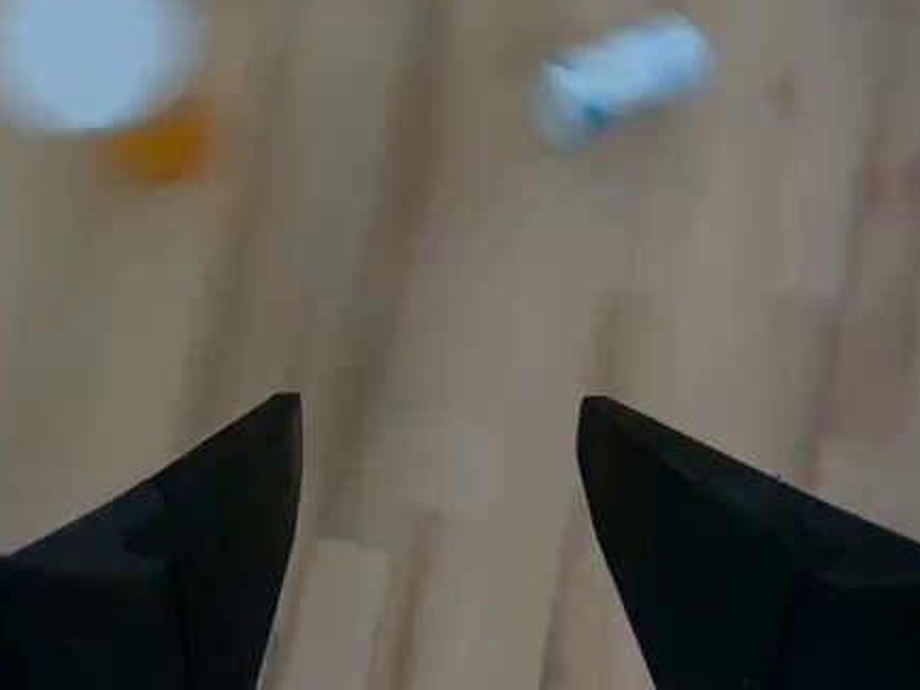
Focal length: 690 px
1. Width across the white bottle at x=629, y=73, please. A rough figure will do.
Just about 4 cm.
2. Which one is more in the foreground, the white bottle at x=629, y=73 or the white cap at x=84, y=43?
That's the white cap.
